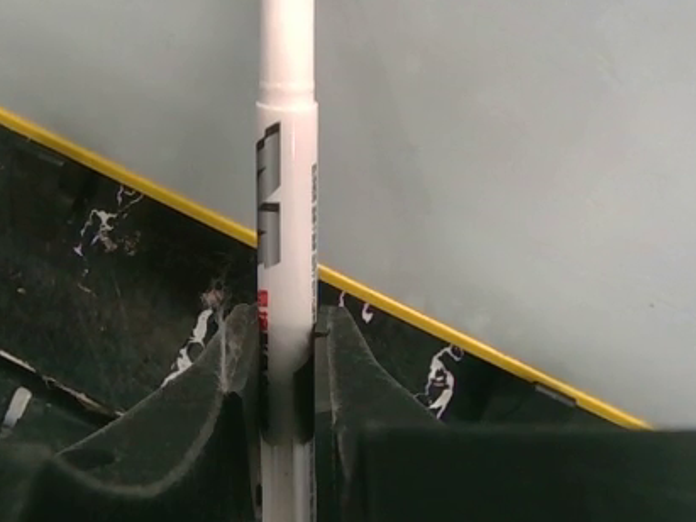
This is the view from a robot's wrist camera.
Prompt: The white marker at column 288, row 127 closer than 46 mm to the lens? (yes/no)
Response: no

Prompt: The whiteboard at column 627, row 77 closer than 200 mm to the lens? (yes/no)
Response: yes

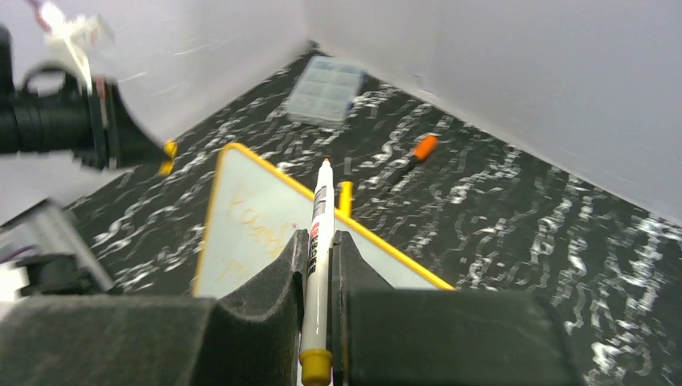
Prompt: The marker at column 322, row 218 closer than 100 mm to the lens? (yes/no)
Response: no

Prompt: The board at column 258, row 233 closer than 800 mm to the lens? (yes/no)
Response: yes

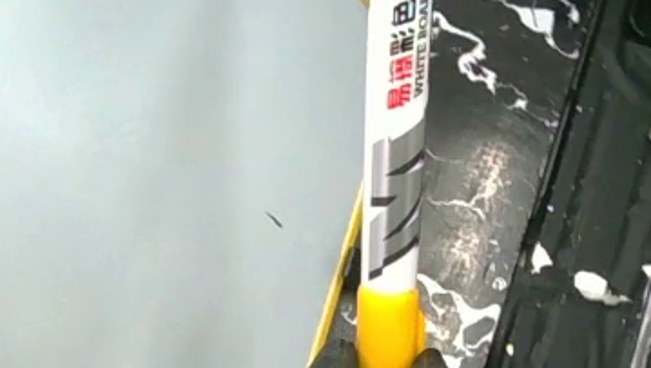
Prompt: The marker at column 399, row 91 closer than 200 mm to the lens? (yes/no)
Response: yes

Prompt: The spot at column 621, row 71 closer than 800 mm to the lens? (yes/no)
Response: yes

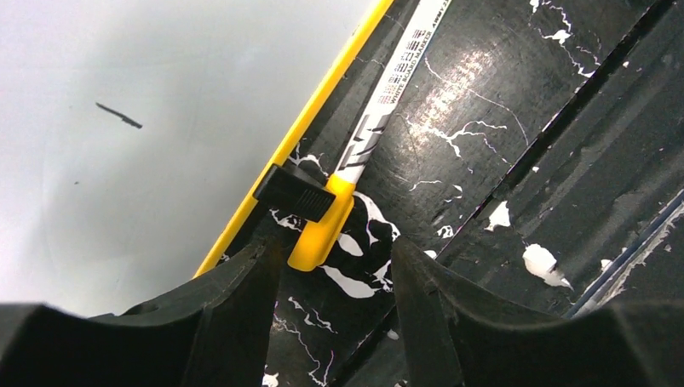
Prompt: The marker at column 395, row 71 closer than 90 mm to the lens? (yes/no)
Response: no

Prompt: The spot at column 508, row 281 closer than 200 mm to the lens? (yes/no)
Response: yes

